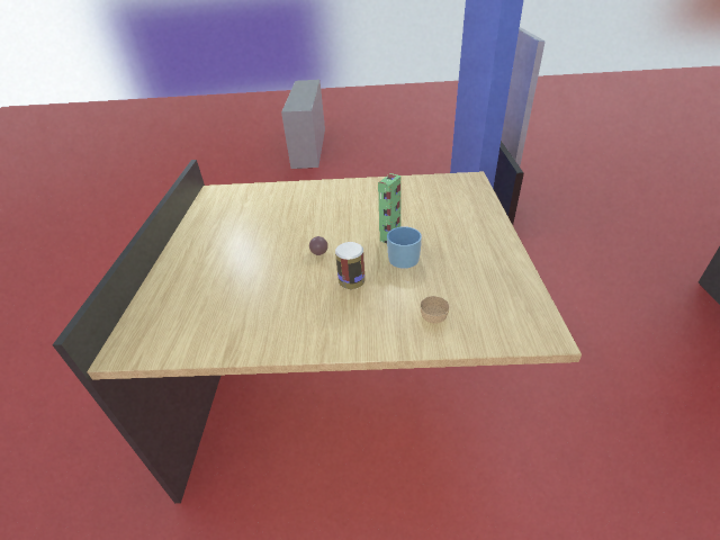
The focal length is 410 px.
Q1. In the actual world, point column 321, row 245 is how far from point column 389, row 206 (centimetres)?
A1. 22.9 centimetres

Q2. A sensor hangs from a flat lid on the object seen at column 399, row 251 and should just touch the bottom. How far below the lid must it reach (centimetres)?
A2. 7.8 centimetres

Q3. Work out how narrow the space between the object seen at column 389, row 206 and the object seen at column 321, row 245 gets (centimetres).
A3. 16.2 centimetres

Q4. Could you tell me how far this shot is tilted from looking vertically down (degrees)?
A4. 51°

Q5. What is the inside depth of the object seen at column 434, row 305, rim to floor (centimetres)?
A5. 2.6 centimetres

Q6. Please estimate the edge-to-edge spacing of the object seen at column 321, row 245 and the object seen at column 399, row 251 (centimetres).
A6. 17.9 centimetres

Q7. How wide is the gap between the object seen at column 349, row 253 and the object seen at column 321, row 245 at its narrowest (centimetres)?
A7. 10.5 centimetres

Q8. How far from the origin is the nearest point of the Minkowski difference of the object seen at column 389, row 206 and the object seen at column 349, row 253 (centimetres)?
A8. 16.5 centimetres

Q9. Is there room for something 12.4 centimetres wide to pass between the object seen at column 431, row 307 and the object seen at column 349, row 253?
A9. yes

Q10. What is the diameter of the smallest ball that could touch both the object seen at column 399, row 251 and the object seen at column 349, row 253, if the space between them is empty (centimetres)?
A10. 9.1 centimetres

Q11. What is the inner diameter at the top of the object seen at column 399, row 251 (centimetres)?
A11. 8.8 centimetres

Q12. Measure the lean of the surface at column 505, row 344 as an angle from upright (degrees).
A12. 90°

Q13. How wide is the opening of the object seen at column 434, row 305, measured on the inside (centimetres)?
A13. 6.8 centimetres

